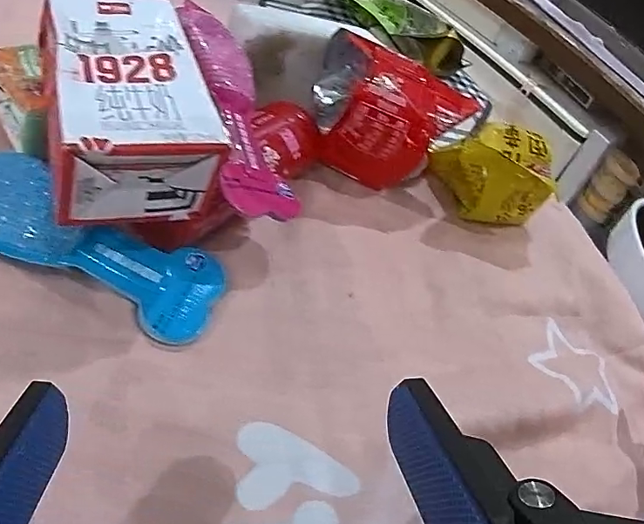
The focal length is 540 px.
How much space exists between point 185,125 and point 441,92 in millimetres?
142

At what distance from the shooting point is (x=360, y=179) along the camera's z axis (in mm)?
251

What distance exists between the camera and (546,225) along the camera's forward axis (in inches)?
11.80

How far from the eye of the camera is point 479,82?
1.177m

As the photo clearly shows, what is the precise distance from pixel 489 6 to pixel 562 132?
33.5 centimetres

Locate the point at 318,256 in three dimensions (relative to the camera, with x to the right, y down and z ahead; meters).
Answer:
(-0.001, -0.002, 0.210)

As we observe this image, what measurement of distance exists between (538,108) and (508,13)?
23.0cm

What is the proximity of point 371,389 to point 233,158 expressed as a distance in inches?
3.59

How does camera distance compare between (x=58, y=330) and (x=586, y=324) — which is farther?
(x=586, y=324)

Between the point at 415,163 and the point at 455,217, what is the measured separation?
0.045 metres

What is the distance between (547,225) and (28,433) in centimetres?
29.0

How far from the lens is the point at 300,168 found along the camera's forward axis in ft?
0.725

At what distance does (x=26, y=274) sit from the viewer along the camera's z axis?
0.151 meters

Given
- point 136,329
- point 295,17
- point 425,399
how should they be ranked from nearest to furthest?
point 425,399 < point 136,329 < point 295,17

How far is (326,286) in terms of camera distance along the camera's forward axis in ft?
0.662

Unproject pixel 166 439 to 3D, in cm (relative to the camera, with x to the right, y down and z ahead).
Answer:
(-4.2, 5.0, 13.9)

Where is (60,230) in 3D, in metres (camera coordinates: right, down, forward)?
(-0.082, -0.010, 0.156)

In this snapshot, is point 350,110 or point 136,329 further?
point 350,110

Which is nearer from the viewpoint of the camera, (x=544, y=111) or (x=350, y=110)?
(x=350, y=110)

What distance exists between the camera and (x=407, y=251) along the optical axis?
0.772 feet

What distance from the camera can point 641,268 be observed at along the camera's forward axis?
285 mm

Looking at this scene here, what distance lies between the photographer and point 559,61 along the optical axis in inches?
41.65

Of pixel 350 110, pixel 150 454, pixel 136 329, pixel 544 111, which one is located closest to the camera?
pixel 150 454
